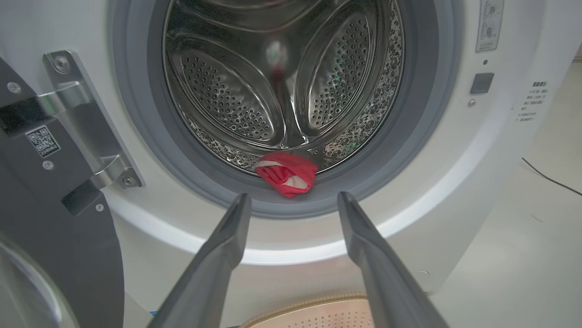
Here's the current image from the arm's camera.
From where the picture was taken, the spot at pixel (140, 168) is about 22.9 centimeters away.
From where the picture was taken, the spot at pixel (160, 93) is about 19.4 centimeters away.
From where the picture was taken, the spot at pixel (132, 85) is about 18.0 centimeters away.
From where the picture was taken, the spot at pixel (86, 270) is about 16.3 centimeters away.
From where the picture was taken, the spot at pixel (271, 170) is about 29.6 centimeters away.
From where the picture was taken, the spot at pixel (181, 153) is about 22.6 centimeters away.
